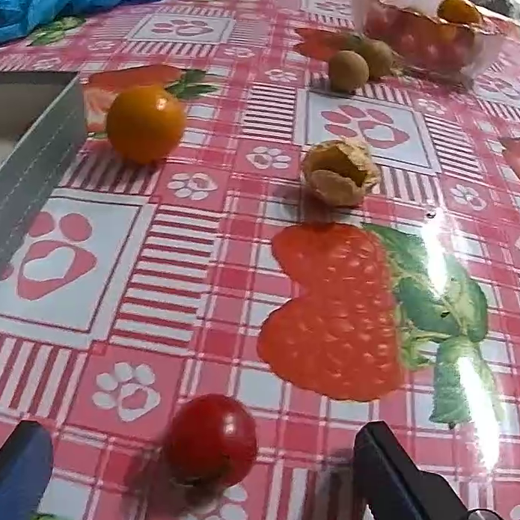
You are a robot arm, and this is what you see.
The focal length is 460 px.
Suppose the red tomato at (212, 440) got nudged directly away from the empty peel. Would it move to the left or right in the image? Answer: left
Split the photo with one vertical cut so the red tomato at (212, 440) and the empty peel land in different parts: is the red tomato at (212, 440) in the right or left part? Answer: left
Considering only the empty peel and the red tomato at (212, 440), is the red tomato at (212, 440) in the foreground or the background? Answer: the foreground
If a printer prints this photo starting from its bottom edge, which of the red tomato at (212, 440) or the empty peel gets printed first? Answer: the red tomato
Would the red tomato at (212, 440) take up more of the picture if it were relocated to the empty peel's position? Answer: no
If y grows downward from the top of the photo, does the empty peel have a smaller y than the red tomato at (212, 440)? Answer: yes
